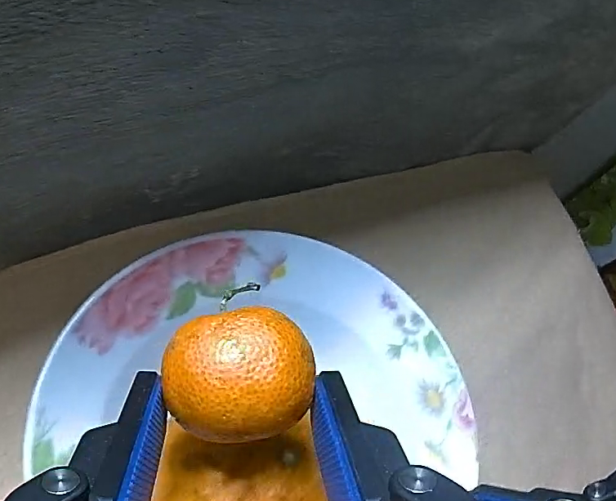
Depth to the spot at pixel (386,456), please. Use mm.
Close to 89 mm.
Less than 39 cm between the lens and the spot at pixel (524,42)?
yes
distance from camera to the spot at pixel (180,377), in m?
The spot at pixel (180,377) sits about 0.104 m away.
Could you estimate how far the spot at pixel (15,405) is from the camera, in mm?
It's roughly 162 mm from the lens.
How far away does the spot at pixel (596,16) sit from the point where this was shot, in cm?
The camera is 20.7 cm from the spot at pixel (596,16).
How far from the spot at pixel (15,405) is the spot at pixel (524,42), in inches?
They're about 10.6 in apart.
